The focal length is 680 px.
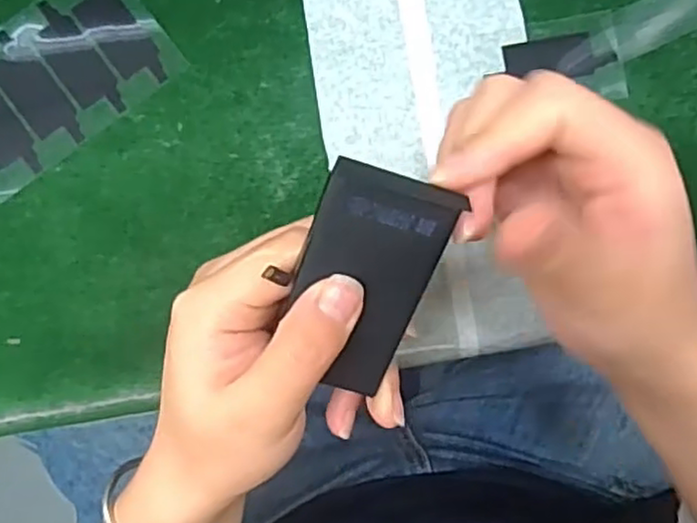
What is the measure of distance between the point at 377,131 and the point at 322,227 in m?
0.101

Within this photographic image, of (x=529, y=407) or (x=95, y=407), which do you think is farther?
(x=529, y=407)

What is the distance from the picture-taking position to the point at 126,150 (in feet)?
0.924

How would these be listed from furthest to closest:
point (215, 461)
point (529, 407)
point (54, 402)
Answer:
point (529, 407) > point (54, 402) > point (215, 461)

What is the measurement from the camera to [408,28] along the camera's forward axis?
29.0cm

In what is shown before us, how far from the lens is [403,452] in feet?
1.552

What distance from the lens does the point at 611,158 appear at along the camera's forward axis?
0.192 meters

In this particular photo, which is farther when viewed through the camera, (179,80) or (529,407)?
(529,407)

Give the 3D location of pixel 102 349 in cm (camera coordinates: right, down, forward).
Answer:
(-10.0, 3.6, 27.8)

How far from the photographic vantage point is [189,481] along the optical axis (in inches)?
8.98

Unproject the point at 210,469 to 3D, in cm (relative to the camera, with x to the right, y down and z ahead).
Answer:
(-4.5, 6.7, 22.1)

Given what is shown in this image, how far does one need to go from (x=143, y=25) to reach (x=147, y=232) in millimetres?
88

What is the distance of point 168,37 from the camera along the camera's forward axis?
28.7 cm

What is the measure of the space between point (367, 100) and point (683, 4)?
0.465 feet

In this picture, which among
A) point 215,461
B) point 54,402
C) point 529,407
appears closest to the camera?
point 215,461

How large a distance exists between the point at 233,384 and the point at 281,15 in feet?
0.535

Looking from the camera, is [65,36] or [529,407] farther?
[529,407]

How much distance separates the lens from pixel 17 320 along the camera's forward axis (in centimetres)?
27.6

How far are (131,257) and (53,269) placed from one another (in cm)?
3.2

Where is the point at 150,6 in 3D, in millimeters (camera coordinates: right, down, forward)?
(-83, -107, 288)

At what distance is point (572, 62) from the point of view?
11.45 inches

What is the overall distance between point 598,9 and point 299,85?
13.2 centimetres

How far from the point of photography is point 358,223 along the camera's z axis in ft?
0.643
